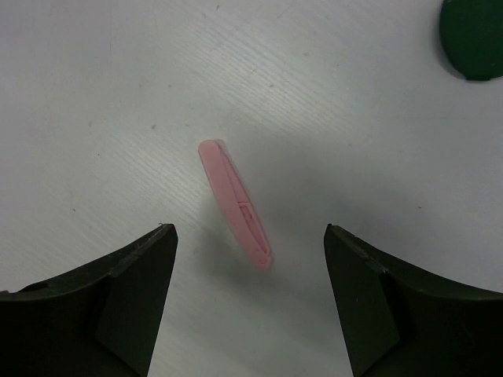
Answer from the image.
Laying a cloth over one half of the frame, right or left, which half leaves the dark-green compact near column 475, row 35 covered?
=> right
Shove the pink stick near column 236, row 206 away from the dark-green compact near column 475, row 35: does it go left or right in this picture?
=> left
